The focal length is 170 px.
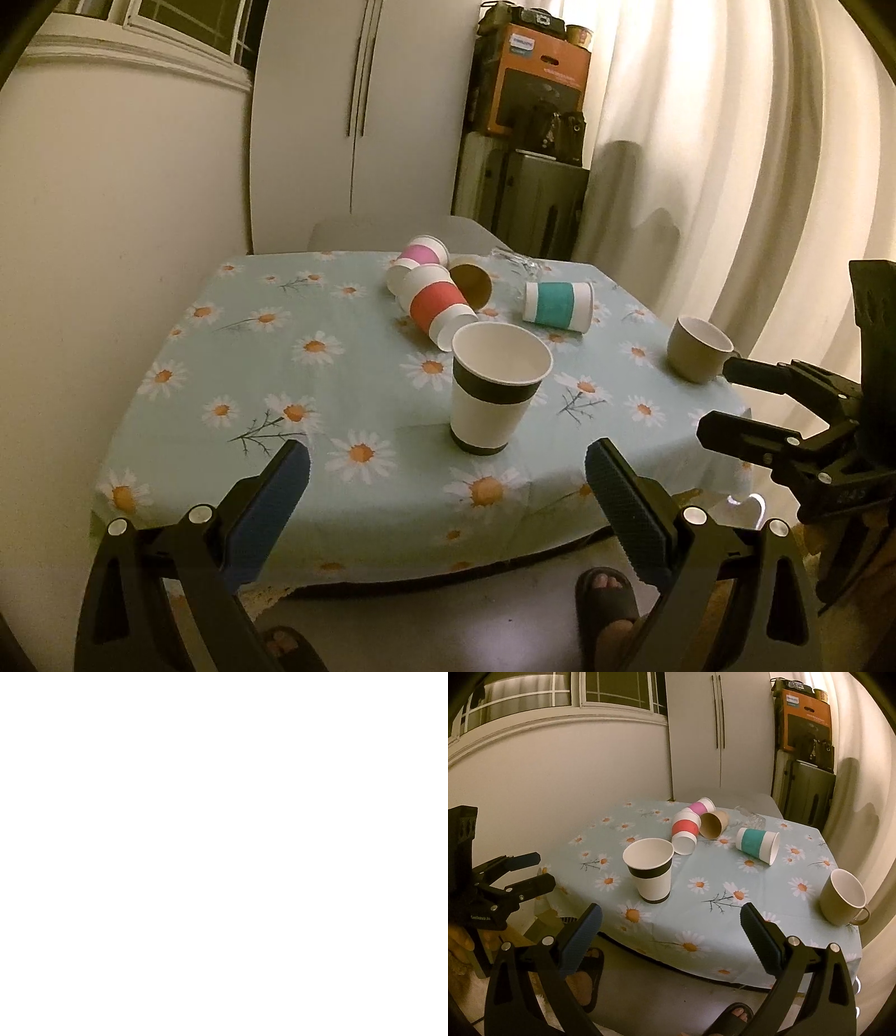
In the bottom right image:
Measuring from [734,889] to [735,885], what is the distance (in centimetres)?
1.1

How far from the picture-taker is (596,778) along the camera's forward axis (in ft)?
2.753

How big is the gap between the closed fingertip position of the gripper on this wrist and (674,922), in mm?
137

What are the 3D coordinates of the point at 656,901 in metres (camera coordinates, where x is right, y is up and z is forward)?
(-0.022, -0.072, 0.280)

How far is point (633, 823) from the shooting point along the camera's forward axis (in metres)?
0.541

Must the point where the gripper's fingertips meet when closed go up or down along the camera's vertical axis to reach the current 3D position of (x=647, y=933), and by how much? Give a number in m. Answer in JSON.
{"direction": "down", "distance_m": 0.087}

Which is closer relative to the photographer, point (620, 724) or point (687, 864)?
point (687, 864)

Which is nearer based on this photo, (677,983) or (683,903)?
(683,903)

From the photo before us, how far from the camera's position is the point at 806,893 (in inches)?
10.13

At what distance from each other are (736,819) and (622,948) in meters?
0.620

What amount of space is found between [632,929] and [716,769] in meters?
1.559

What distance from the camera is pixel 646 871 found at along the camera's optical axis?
22.7 centimetres

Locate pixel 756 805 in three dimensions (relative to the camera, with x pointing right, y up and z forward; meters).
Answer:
(0.413, 0.255, 0.723)

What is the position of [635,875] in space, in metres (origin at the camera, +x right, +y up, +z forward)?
(-0.049, -0.024, 0.240)

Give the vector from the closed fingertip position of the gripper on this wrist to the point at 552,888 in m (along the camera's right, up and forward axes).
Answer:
(-0.115, 0.008, 0.007)

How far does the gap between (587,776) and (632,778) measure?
0.423m

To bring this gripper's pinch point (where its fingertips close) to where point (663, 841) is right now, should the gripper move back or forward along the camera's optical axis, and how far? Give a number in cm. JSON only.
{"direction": "forward", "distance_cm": 13.9}

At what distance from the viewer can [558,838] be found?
71.5cm

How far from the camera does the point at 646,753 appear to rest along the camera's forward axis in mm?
1201

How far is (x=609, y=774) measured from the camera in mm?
926

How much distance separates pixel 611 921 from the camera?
29.8 cm

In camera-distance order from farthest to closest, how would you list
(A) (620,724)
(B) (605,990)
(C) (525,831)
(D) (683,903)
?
(A) (620,724)
(C) (525,831)
(B) (605,990)
(D) (683,903)

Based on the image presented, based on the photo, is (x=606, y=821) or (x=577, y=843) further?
(x=606, y=821)

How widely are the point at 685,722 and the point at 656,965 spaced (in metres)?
1.803

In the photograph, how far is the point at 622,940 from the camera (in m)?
0.340

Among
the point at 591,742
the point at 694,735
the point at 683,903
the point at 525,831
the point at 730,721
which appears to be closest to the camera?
the point at 683,903

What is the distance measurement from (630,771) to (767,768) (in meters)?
1.167
